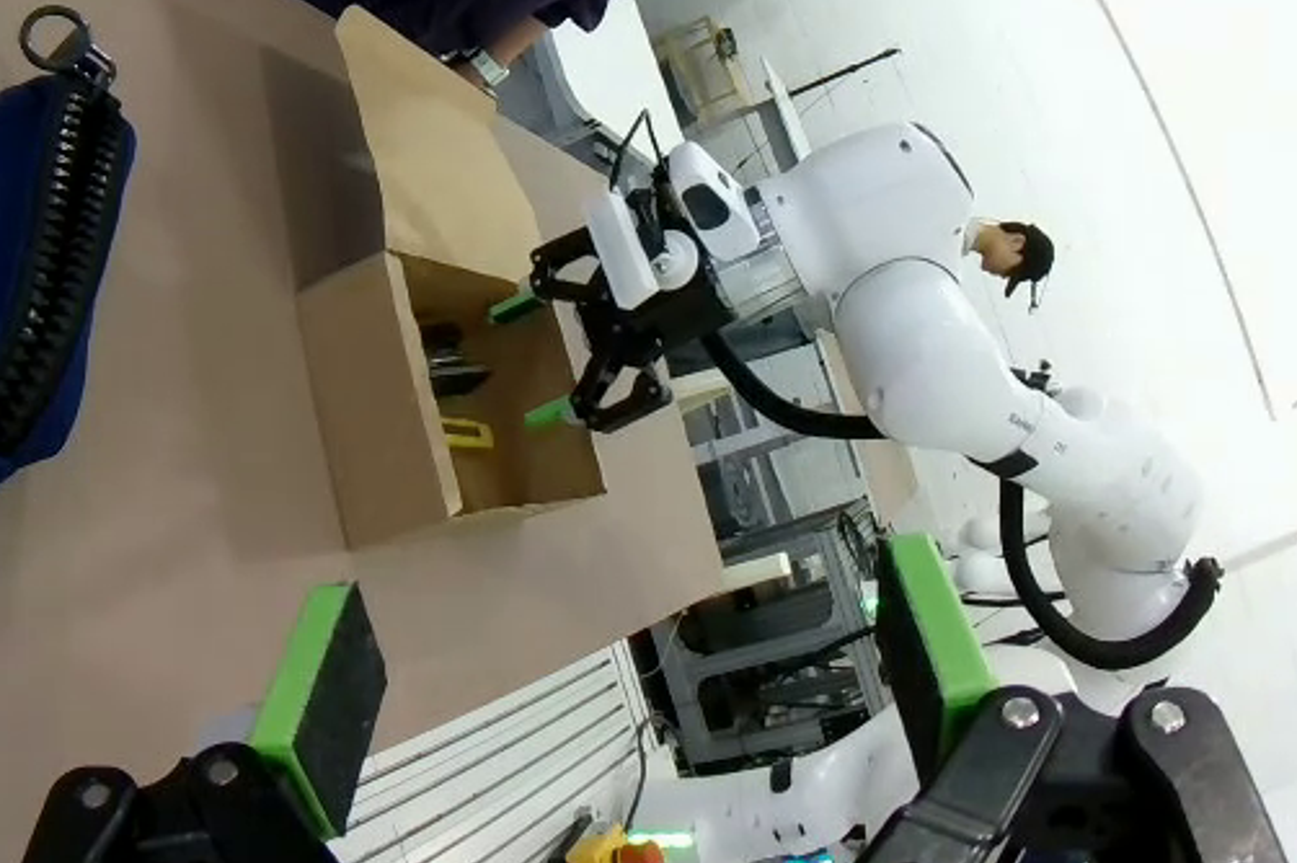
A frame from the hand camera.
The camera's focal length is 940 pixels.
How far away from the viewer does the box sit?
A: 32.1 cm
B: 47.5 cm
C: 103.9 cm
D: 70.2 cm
D
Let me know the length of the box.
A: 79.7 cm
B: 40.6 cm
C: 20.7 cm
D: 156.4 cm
B
